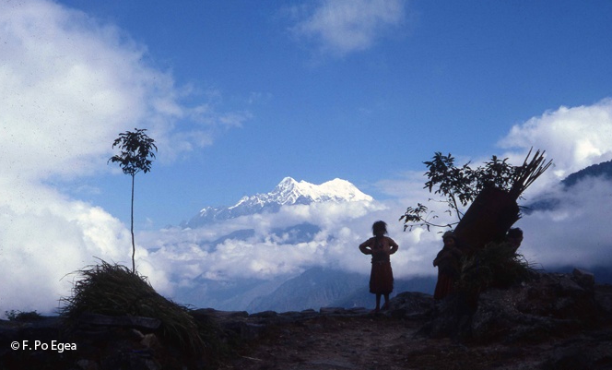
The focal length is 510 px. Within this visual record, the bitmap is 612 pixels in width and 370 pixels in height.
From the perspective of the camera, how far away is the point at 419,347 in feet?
31.5

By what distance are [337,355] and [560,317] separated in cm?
402

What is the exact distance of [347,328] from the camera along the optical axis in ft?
40.1

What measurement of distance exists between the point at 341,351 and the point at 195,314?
2955 millimetres

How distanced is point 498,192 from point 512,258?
2.03 m

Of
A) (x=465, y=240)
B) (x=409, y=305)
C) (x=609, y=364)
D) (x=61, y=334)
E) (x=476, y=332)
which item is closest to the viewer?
(x=609, y=364)

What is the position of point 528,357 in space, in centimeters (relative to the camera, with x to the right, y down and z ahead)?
(328, 254, 751)

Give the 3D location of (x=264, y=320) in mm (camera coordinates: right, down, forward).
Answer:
(-932, 3079, 11556)

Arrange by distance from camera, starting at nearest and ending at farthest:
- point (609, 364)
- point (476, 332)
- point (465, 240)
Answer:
point (609, 364)
point (476, 332)
point (465, 240)

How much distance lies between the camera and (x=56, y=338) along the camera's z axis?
7223 mm

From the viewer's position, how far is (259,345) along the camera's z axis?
9721mm

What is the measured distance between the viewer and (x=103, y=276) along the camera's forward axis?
27.5 ft

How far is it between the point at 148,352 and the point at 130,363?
29 cm

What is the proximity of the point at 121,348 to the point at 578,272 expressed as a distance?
8.80m

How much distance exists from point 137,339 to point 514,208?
847 centimetres

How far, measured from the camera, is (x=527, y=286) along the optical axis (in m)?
9.65

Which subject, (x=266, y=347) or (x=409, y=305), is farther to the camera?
(x=409, y=305)

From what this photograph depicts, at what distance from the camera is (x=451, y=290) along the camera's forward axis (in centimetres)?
1135

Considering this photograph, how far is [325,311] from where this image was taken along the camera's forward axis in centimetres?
1470

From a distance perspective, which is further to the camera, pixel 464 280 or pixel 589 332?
pixel 464 280

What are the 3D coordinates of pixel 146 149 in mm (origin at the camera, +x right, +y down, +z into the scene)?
(-6718, -1470, 21378)

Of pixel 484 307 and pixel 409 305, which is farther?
pixel 409 305

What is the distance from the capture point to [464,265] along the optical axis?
10.1 metres
